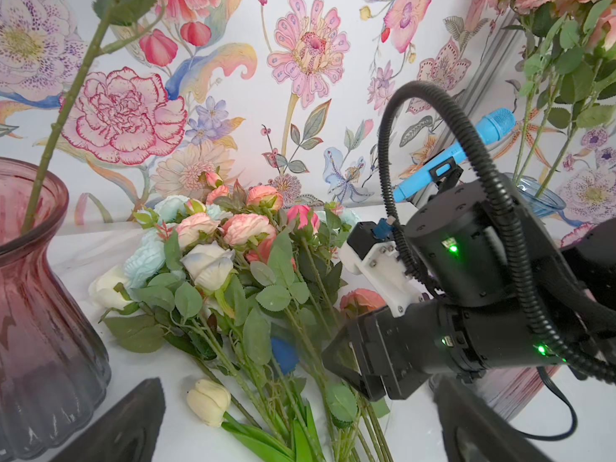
- To grasp the white tulip at column 209, row 402, what opening width is needed? [mm] Digits only.
= 43
- Range to the white tulip at column 209, row 402? [mm] Digits only.
= 274
